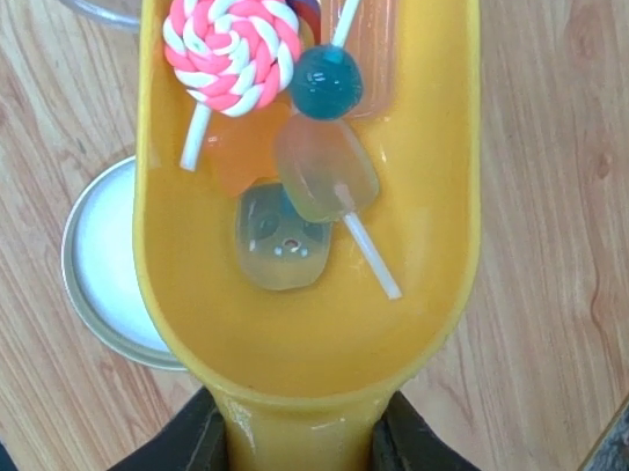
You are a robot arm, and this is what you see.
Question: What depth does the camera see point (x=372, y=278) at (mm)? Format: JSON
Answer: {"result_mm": 137}

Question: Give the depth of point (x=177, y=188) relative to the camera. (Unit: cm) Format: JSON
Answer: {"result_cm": 13.2}

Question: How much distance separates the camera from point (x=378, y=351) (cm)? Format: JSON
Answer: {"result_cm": 12.4}

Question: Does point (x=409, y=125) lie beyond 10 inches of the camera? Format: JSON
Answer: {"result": false}

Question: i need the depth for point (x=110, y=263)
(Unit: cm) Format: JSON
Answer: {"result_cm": 27.7}

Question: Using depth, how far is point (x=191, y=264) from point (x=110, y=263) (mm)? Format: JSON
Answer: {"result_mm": 158}

